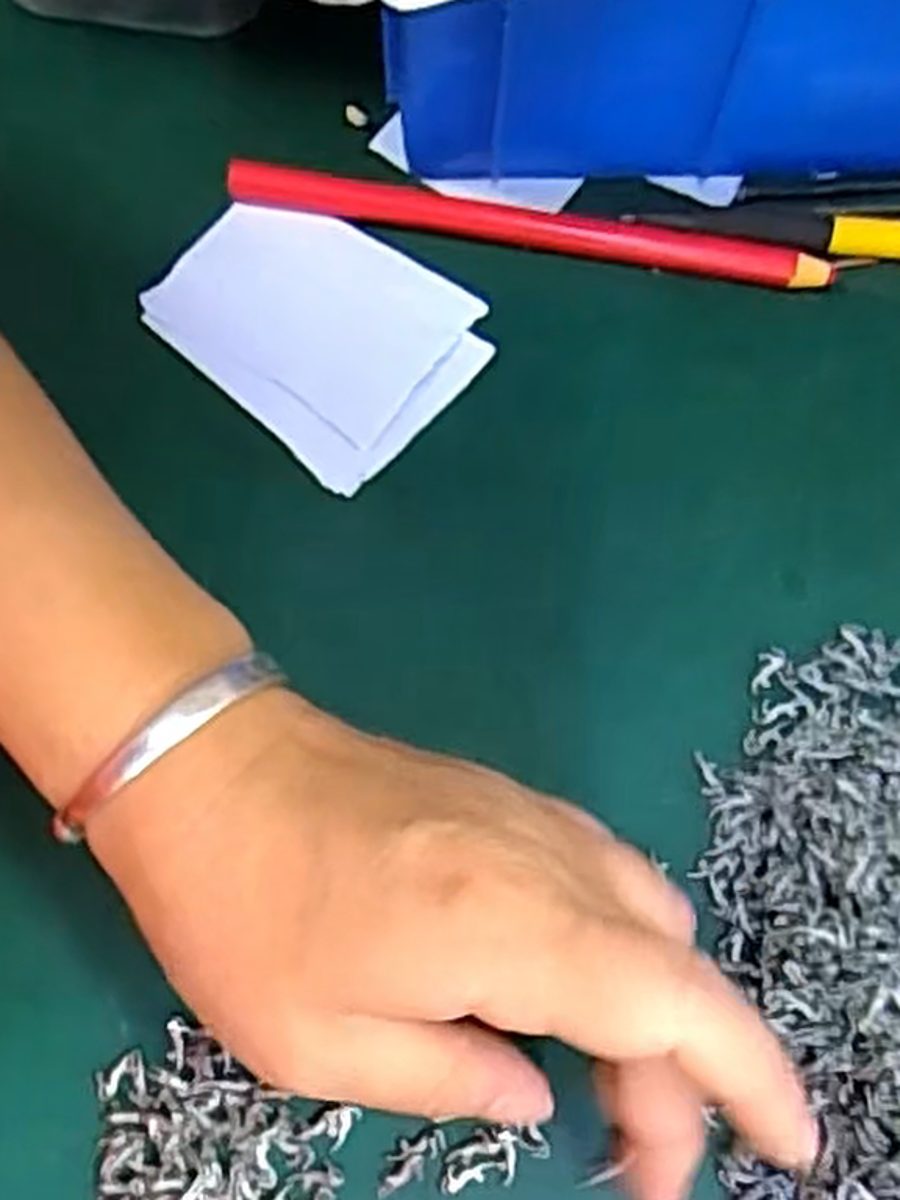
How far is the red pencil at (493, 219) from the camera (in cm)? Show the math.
Opposite edges: (224, 180), (835, 278)
Real span parallel to the image plane ≈ 16.3 cm
Apparent span = √((835 - 224)² + (278 - 180)²) = 619 px
Focal length ≈ 1160 px
Depth = focal length × real span / apparent span = 1160 × 16.3 / 619 = 30.5 cm
